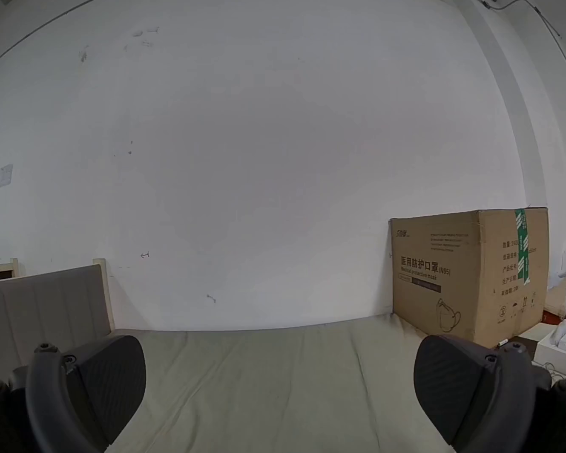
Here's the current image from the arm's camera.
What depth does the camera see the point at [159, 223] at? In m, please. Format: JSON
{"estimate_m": 1.109}
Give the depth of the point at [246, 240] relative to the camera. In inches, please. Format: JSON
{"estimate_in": 45.0}
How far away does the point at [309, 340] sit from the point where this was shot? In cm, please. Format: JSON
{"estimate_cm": 94.8}
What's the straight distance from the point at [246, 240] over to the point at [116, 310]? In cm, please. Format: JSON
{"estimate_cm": 83.7}
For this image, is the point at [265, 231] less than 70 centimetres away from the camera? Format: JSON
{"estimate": false}
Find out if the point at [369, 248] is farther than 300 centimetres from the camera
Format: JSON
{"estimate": false}
